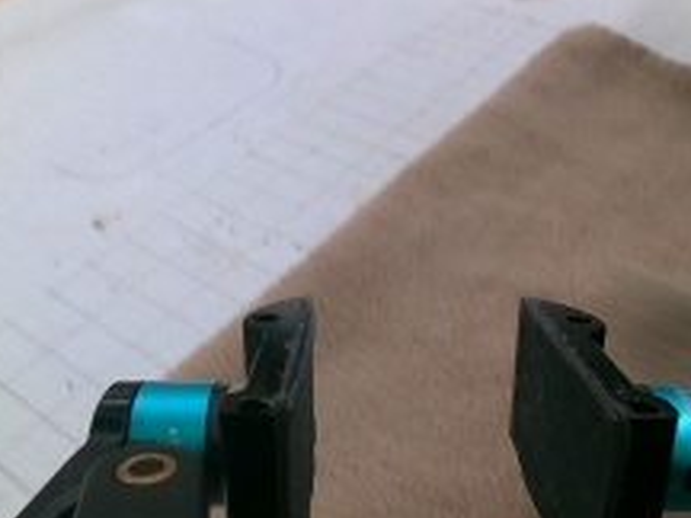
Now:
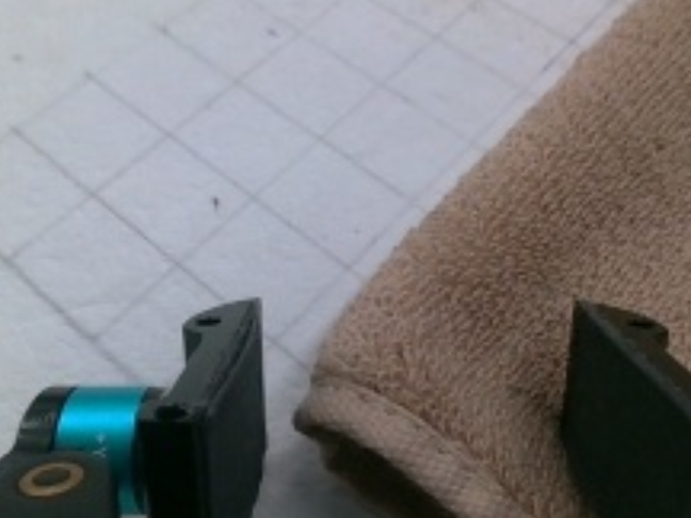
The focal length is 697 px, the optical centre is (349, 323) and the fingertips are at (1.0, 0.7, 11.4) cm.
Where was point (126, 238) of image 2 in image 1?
[18, 407]
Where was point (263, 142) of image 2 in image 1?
[101, 350]
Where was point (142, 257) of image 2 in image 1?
[25, 416]
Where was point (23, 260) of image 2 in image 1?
out of view
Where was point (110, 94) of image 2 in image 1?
[18, 330]
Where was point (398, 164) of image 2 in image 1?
[172, 355]
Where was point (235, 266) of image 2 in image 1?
[76, 418]
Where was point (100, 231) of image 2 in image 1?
[4, 405]
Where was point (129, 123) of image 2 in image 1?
[27, 345]
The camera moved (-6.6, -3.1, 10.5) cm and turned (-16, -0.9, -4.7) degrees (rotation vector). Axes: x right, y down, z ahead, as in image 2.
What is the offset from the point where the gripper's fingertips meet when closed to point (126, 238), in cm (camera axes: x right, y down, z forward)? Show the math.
Match in image 1: (18, 407)
Lens distortion: small
With the camera's turn undone = (18, 407) rotated by (16, 0.9, 4.7) degrees = (30, 184)
Parallax in x = 30 - 126 = -96 px
Pixels from centre = 30 - 349 = -319 px
Depth = (focal length * move right - pixels from centre * move ahead) / parallax = (697 * (-6.6) - (-319) * 10.5) / (-96) = (-4600.2 - (-3349.5)) / (-96) = -1250.7 / (-96) = 13.0 cm
Right of the camera = (x - centre x) * depth / focal length = (126 - 349) * 13.0 / 697 = -4.2 cm
Down from the camera = (y - centre y) * depth / focal length = (238 - 323) * 13.0 / 697 = -1.6 cm
Offset = (right, down, depth) - fingertips = (-4.2, -1.6, 13.0) - (1.0, 0.7, 11.4) = (-5.2, -2.3, 1.6) cm
Between the fingers? no
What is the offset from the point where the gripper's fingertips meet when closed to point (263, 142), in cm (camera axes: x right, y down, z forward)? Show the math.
Match in image 1: (101, 350)
Lens distortion: small
With the camera's turn undone = (101, 350) rotated by (16, 0.9, 4.7) degrees = (112, 132)
Parallax in x = 112 - 263 = -151 px
Pixels from centre = 112 - 349 = -237 px
Depth = (focal length * move right - pixels from centre * move ahead) / parallax = (697 * (-6.6) - (-237) * 10.5) / (-151) = (-4600.2 - (-2488.5)) / (-151) = -2111.7 / (-151) = 14.0 cm
Right of the camera = (x - centre x) * depth / focal length = (263 - 349) * 14.0 / 697 = -1.7 cm
Down from the camera = (y - centre y) * depth / focal length = (142 - 323) * 14.0 / 697 = -3.6 cm
Offset = (right, down, depth) - fingertips = (-1.7, -3.6, 14.0) - (1.0, 0.7, 11.4) = (-2.7, -4.3, 2.6) cm
Between the fingers? no
